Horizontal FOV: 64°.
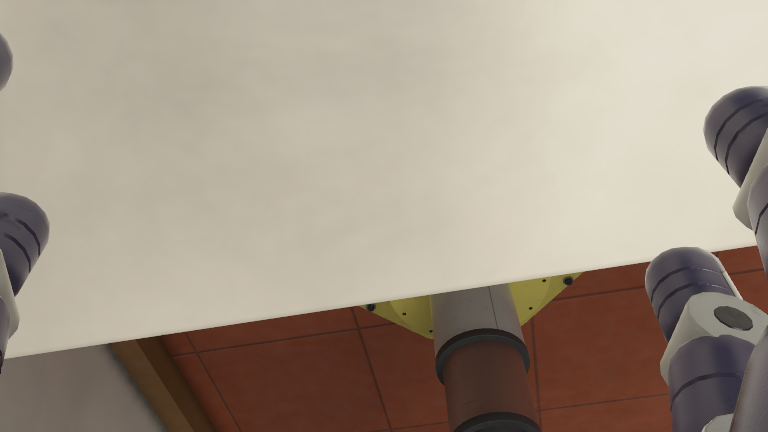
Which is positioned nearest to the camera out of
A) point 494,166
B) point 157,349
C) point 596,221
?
point 494,166

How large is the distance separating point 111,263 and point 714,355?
416 millimetres

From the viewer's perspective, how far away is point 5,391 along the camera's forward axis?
1.177 metres

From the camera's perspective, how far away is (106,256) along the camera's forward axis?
1.503 feet

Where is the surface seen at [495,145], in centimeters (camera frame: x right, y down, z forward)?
(7.3, -4.6, 40.5)

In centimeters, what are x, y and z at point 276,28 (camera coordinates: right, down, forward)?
(-6.2, -10.9, 35.8)

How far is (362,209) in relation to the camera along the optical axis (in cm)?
43.5

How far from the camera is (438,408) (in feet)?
5.994

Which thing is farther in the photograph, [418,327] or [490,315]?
[418,327]

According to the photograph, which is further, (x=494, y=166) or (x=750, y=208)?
(x=494, y=166)

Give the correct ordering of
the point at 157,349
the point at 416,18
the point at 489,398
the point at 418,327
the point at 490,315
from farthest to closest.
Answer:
the point at 157,349 > the point at 418,327 > the point at 490,315 > the point at 489,398 > the point at 416,18

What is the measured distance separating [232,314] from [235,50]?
0.728 feet

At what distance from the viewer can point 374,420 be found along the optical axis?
1.859m

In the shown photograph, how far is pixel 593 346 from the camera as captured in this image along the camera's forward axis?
167.3cm

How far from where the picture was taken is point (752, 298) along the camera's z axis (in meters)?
1.572

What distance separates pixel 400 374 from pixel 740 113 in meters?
1.630

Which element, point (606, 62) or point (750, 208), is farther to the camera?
point (606, 62)

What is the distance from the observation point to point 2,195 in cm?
20.4

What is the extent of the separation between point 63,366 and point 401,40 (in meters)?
1.296

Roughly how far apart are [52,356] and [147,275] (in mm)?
1039

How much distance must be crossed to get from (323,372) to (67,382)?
647mm

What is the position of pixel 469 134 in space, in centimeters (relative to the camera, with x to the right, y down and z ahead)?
(5.5, -5.3, 40.0)

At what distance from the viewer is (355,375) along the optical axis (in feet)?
5.692
